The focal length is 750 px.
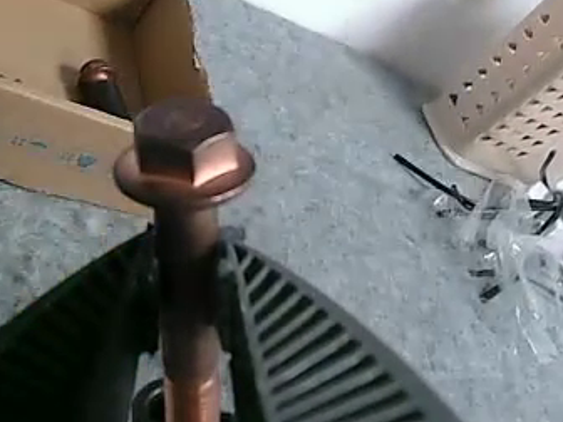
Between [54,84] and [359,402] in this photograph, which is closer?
[359,402]

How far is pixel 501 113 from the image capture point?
1.967 feet

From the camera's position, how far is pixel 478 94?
61.9cm

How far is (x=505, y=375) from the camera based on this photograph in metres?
0.477

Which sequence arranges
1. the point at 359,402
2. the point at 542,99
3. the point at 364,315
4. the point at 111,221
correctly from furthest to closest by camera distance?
1. the point at 542,99
2. the point at 364,315
3. the point at 111,221
4. the point at 359,402

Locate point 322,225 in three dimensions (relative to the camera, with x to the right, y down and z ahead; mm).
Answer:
(24, 8, 449)

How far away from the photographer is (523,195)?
0.614m

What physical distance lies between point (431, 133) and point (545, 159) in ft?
0.314

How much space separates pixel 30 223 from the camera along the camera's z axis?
0.306m

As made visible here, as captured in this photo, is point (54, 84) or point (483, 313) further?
point (483, 313)

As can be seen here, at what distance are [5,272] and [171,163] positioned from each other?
201 millimetres

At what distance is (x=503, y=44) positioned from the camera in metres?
0.608

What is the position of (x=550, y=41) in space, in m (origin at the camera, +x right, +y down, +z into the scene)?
(0.200, -0.127, 0.576)

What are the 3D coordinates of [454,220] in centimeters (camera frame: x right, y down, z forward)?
(12.3, 0.6, 55.5)

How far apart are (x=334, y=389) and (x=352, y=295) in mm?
337

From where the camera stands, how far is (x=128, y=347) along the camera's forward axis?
0.335 ft

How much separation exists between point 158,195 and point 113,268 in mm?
14

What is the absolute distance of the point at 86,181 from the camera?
32.0 centimetres

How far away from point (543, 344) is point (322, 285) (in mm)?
202

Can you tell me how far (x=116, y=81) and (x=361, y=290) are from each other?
0.179m

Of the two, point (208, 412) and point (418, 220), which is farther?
point (418, 220)

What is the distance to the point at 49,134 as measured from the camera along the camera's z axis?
0.957ft

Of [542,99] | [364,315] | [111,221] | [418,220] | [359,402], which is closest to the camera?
[359,402]
